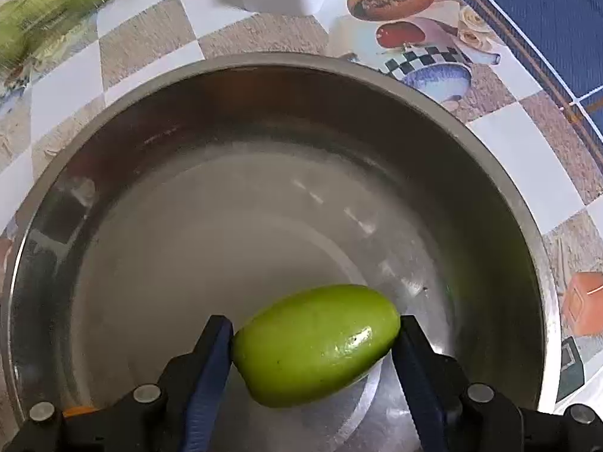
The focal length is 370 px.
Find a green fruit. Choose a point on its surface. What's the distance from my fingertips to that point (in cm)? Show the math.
Where the fingertips would meet: pixel (312, 331), depth: about 12.9 cm
Green fruit: pixel (315, 341), depth: about 10.0 cm
Forward = object depth - fingertip depth = 10.0 - 12.9 = -2.9 cm
Right of the fingertips: about 0.1 cm
Down from the fingertips: about -0.5 cm
Distance = sqrt(forward^2 + right^2 + down^2) = sqrt((-2.9)^2 + 0.1^2 + (-0.5)^2) = 2.9 cm
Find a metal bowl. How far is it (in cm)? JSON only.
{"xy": [239, 182], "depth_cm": 16.0}
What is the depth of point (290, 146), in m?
0.158
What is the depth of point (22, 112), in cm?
20.2
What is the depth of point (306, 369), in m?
0.098
